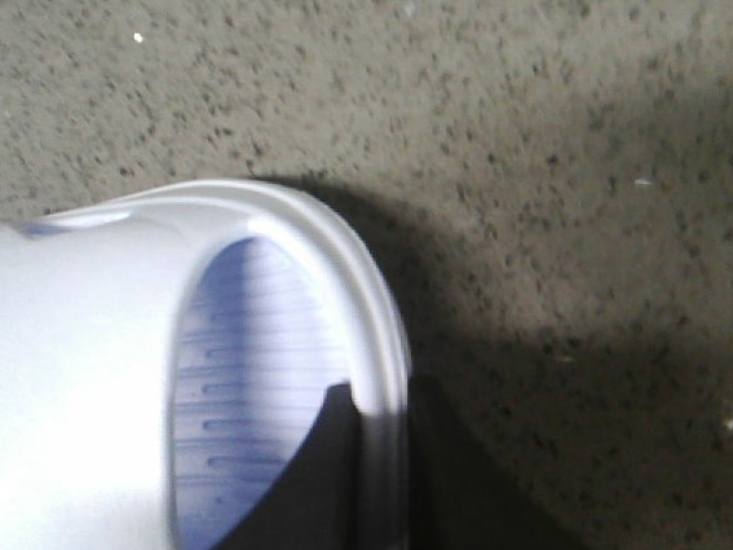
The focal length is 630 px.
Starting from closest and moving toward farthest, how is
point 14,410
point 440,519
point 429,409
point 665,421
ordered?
point 440,519
point 429,409
point 665,421
point 14,410

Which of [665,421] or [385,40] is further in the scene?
[385,40]

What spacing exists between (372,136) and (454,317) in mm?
51

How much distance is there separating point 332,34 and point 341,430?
0.380ft

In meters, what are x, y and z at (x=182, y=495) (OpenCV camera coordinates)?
(-0.042, 0.050, 0.148)

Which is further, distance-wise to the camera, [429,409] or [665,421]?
[665,421]

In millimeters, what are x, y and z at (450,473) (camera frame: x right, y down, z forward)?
(11, 26, 83)

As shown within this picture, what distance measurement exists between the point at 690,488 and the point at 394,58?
119 millimetres

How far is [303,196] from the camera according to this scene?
153 mm

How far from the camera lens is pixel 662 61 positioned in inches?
5.38

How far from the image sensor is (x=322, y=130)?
169 mm

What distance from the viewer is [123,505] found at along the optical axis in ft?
0.44

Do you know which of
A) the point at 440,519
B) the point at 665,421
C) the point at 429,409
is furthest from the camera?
the point at 665,421

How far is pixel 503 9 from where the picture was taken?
15.2 centimetres

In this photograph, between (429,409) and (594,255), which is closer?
(429,409)

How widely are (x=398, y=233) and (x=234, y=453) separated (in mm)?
65

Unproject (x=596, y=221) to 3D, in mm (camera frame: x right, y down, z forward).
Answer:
(51, -12, 139)

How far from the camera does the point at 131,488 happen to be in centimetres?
13.5

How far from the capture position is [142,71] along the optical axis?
19.5 cm

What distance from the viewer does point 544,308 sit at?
142mm

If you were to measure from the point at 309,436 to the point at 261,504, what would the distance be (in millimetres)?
17

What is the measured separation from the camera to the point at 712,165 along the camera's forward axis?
5.15 inches

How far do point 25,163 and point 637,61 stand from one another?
7.36 inches
